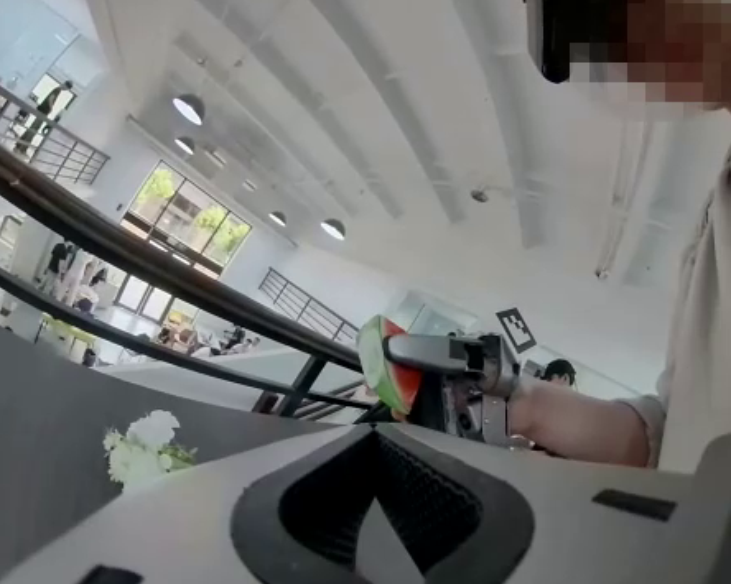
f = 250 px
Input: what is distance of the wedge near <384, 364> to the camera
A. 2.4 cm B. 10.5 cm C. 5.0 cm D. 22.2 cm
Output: D. 22.2 cm
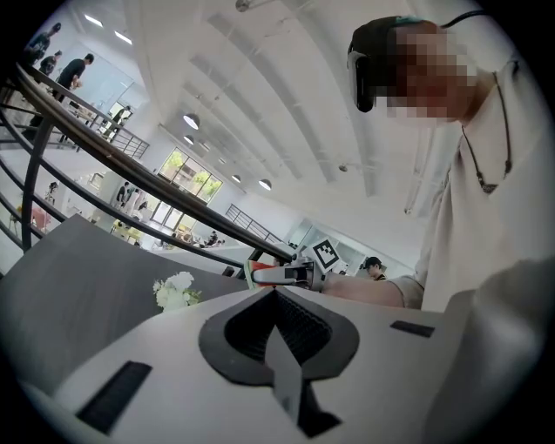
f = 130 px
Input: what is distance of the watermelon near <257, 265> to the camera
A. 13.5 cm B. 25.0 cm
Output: B. 25.0 cm
